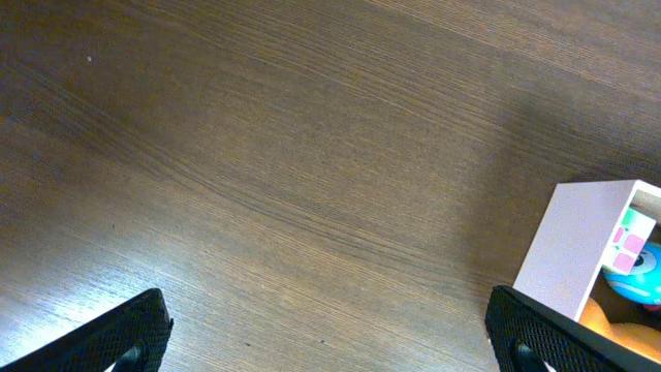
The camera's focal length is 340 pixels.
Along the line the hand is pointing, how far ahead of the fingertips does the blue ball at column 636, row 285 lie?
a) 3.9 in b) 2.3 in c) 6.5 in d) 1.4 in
c
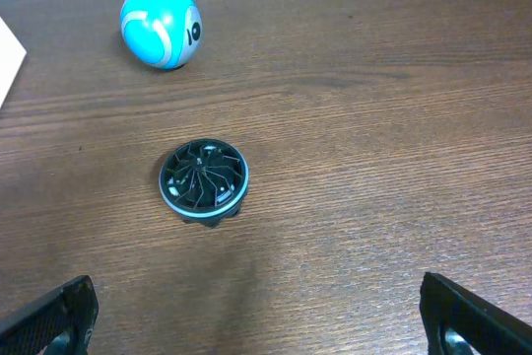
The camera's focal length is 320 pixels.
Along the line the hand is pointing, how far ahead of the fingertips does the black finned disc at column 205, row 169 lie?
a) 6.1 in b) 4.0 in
b
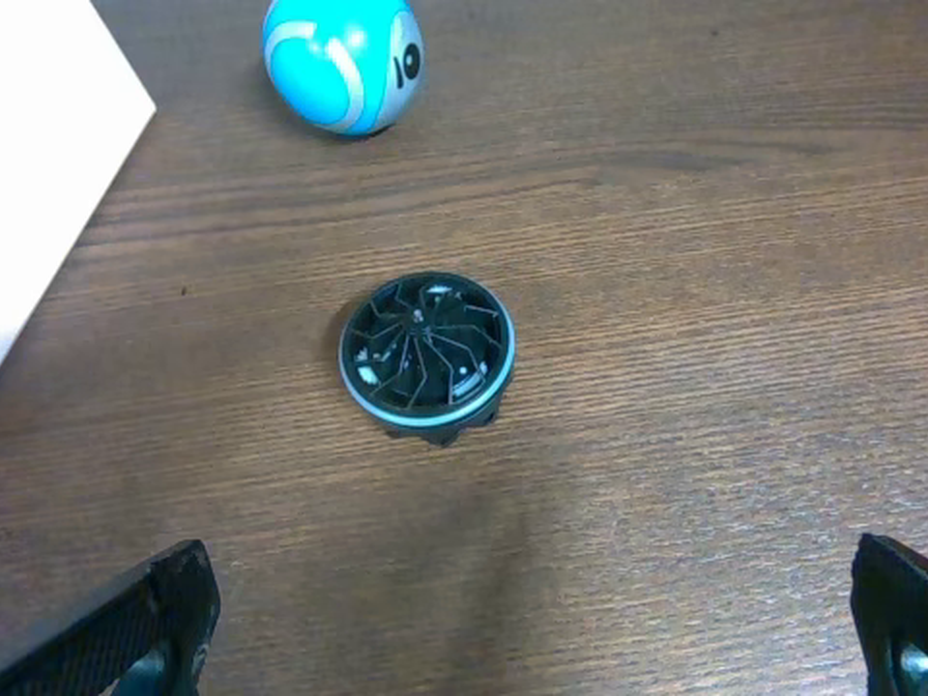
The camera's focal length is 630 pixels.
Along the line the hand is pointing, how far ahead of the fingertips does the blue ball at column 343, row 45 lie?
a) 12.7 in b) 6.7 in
b
